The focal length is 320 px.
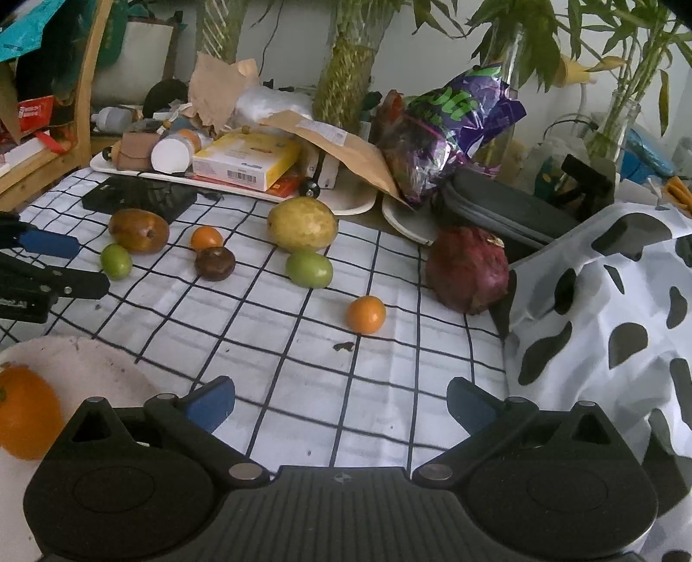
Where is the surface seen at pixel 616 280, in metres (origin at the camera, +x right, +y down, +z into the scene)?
(0.237, -0.018, 0.207)

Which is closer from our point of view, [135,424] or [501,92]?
[135,424]

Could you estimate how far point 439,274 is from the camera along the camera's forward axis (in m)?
0.27

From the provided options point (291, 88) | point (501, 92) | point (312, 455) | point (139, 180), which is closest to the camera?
point (312, 455)

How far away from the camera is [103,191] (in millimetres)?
295

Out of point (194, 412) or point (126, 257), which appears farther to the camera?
point (126, 257)

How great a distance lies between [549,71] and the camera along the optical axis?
31.4 centimetres

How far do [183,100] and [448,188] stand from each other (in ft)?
2.28

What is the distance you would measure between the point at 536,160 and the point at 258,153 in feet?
1.37

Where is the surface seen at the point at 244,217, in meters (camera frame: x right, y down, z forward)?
(-0.103, -0.088, 0.321)

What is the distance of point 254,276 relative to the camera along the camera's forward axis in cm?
26.5

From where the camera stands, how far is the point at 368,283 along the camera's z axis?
28.5 centimetres

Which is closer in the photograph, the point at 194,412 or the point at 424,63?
the point at 194,412

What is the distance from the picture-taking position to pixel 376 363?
225 millimetres

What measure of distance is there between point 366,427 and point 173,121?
0.41m

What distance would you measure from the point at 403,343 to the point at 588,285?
0.546ft

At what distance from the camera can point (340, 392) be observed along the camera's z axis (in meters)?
0.20

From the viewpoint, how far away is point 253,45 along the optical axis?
2.457ft

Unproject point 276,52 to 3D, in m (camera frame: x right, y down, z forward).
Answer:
(-0.203, -0.762, 0.762)

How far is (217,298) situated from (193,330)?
3.7 cm

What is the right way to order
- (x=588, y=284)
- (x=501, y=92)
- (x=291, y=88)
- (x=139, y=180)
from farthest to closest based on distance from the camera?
1. (x=291, y=88)
2. (x=139, y=180)
3. (x=501, y=92)
4. (x=588, y=284)

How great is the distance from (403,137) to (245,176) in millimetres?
198

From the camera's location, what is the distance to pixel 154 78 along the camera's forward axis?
0.66m
